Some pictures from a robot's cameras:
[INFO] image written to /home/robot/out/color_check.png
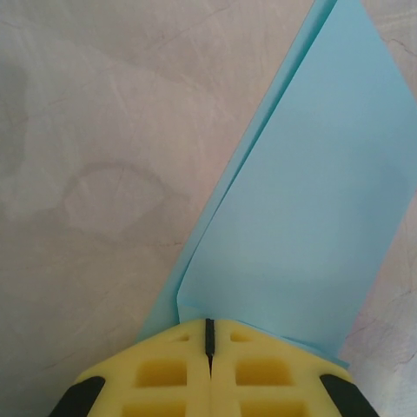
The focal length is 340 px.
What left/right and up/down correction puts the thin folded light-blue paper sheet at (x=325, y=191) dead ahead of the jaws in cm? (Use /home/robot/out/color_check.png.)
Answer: Right: 4.0 cm, up: 2.7 cm
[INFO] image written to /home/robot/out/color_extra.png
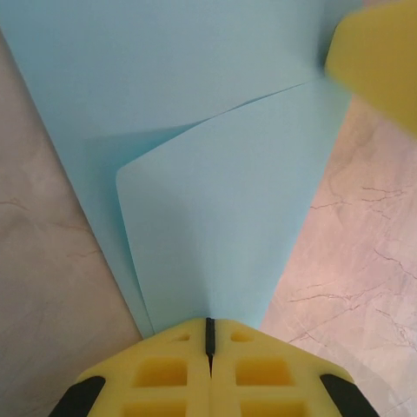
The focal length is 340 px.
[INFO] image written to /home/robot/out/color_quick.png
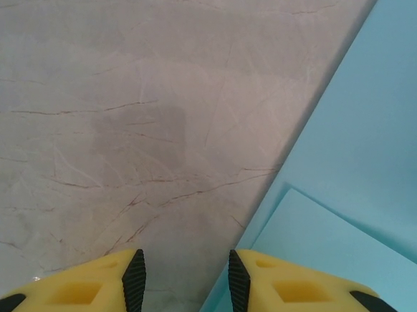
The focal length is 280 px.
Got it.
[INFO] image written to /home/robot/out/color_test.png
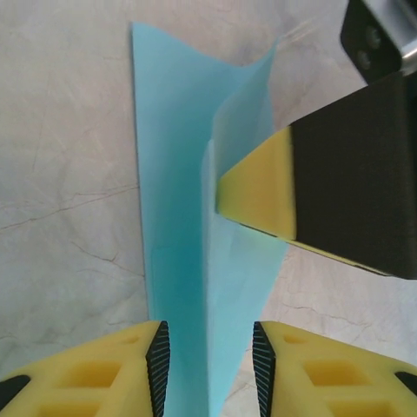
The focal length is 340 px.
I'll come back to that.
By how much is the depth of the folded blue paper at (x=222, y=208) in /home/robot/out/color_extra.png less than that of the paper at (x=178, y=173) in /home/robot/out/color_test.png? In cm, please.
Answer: 6.3 cm
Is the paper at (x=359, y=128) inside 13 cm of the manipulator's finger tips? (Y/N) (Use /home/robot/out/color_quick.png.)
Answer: Y
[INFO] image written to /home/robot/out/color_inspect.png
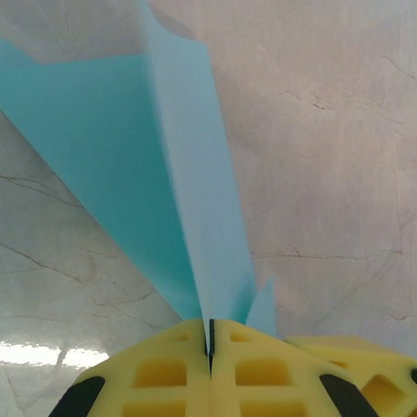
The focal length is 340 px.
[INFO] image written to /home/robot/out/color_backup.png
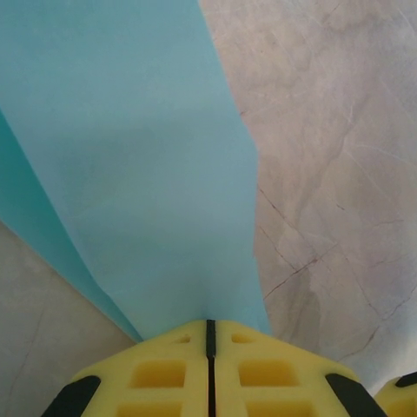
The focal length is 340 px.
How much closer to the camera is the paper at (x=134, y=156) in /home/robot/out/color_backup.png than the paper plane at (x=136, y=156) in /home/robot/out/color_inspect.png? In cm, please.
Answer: 5.4 cm
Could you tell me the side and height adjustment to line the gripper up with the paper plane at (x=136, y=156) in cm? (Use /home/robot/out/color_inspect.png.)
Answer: Left: 2.9 cm, up: 3.2 cm
